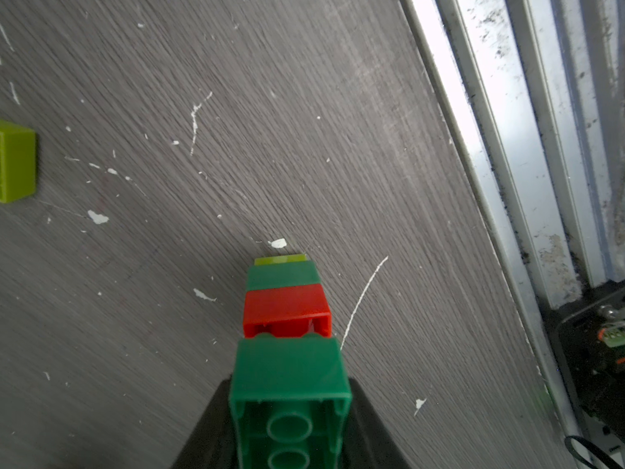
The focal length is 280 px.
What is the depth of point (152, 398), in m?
0.21
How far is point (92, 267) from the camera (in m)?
0.17
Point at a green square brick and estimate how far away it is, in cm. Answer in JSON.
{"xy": [302, 437], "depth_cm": 7.2}
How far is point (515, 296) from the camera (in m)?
0.20
